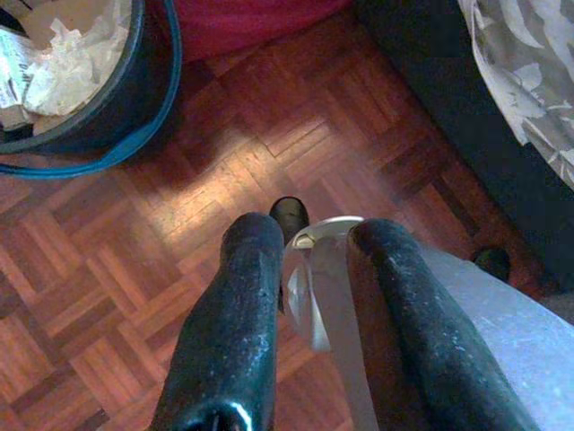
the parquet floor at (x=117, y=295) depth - 621 millimetres
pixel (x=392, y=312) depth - 65 millimetres
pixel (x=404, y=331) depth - 61 millimetres
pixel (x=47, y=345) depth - 616 millimetres
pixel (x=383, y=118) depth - 627 millimetres
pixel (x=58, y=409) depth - 614 millimetres
